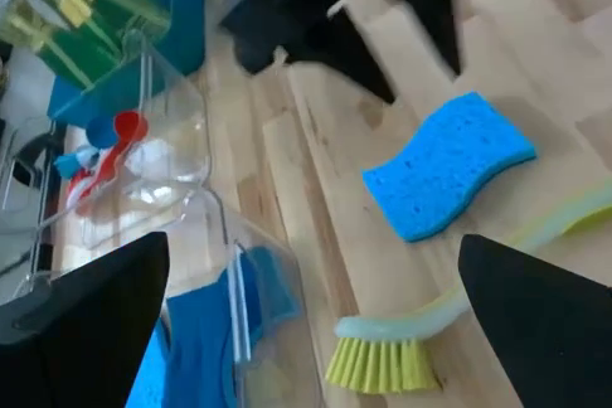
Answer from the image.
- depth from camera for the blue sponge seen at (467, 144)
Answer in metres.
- 0.285 m
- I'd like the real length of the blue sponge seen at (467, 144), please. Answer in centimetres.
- 10.4 cm
